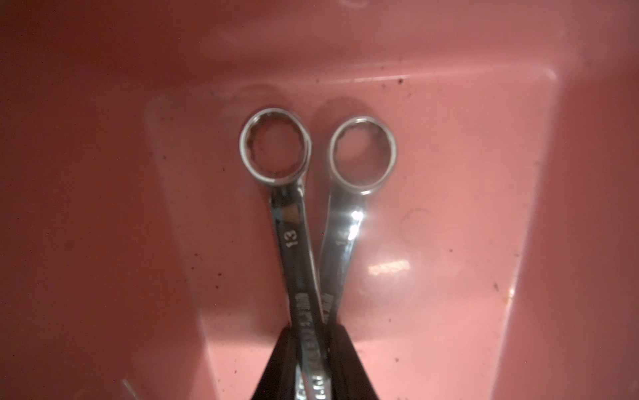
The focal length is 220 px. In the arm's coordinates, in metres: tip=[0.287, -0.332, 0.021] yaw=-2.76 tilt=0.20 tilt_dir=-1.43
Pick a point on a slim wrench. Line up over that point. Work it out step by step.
Slim wrench: at (287, 207)
Spot straight below the gripper: (316, 329)
Gap right in the picture ≈ -0.011 m
Gap up in the picture ≈ 0.052 m
Picture right, in the arm's axes = (cos(yaw), sin(yaw)) = (cos(-2.76), sin(-2.76)) = (-0.928, -0.372)
Picture up, in the arm's axes = (-sin(yaw), cos(yaw)) = (0.372, -0.928)
Move = gap right × picture right + gap up × picture up = -0.011 × (-0.928, -0.372) + 0.052 × (0.372, -0.928) = (0.030, -0.044) m
Target = tip + move = (0.287, -0.332) + (0.030, -0.044) = (0.317, -0.376) m
Length of the move = √(0.030² + (-0.044)²) = 0.053 m
Lined up already (within 0.02 m)? 0.053 ≥ 0.02, so no
